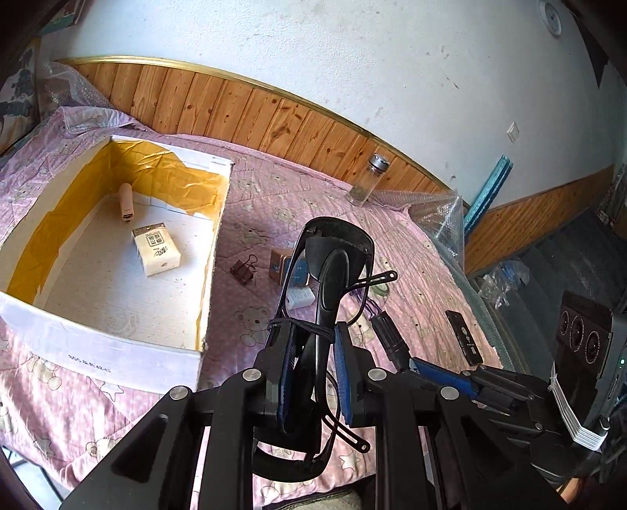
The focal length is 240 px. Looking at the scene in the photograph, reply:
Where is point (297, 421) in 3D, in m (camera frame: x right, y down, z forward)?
(-0.007, 0.067, 0.089)

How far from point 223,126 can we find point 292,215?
38.2 centimetres

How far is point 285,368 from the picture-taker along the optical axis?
8.5 centimetres

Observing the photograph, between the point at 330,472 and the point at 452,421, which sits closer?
the point at 452,421

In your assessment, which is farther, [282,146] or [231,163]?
[282,146]

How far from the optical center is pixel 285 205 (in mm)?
563

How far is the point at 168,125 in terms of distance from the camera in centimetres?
54.0

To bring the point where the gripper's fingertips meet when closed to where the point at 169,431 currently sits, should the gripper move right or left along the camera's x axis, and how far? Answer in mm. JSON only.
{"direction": "left", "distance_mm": 41}

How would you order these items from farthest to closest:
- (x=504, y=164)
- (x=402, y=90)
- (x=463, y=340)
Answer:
(x=504, y=164) > (x=402, y=90) > (x=463, y=340)

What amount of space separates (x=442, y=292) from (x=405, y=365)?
0.606 m

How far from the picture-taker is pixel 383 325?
15.5 centimetres

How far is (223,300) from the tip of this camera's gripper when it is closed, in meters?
0.214

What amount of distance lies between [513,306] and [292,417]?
2.048 metres

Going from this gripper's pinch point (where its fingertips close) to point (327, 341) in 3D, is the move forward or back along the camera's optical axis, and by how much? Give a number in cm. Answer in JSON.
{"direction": "back", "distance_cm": 1.9}

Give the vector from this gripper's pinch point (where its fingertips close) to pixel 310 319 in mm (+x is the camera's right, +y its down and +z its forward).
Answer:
(-5, 46, 225)

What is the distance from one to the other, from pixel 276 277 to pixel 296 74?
1.964 ft

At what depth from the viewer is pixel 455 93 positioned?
2.026ft

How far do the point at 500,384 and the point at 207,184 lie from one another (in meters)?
0.443

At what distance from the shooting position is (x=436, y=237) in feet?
3.449

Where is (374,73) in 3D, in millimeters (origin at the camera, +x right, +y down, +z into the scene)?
(191, -604, 558)

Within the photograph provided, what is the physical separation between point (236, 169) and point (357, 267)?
0.564 meters

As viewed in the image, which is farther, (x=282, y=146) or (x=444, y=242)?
(x=444, y=242)

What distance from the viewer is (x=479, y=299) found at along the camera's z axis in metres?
0.782

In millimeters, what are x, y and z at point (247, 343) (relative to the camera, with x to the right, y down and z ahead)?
(-82, 96, 280)

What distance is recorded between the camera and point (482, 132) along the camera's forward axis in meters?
0.748

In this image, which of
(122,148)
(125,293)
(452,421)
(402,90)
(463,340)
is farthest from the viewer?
(402,90)

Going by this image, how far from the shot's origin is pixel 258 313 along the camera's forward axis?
1.051ft
